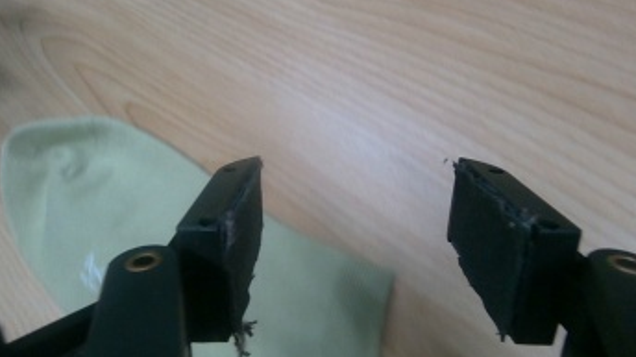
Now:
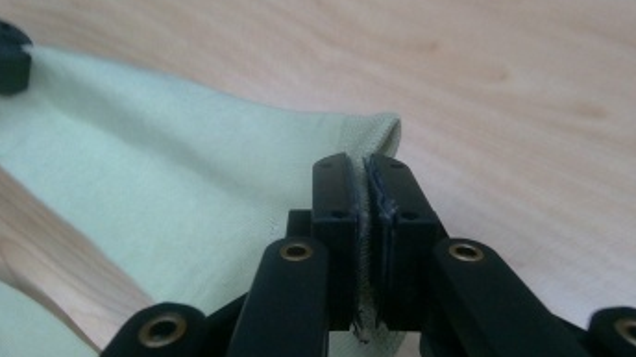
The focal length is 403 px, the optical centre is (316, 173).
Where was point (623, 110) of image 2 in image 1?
out of view
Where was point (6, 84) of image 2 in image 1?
moved
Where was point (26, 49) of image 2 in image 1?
moved
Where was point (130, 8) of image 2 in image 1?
out of view
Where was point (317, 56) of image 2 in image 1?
out of view
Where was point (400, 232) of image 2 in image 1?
on the gripper
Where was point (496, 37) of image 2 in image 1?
out of view
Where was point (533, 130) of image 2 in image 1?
out of view
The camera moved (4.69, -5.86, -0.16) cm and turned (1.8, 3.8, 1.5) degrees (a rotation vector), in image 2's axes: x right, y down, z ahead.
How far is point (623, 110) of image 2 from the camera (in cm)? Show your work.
In image 1: out of view, so can't triangulate
Depth by eye: about 19.8 cm
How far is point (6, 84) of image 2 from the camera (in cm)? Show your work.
In image 1: it moved, so can't triangulate
Depth by eye: about 15.9 cm
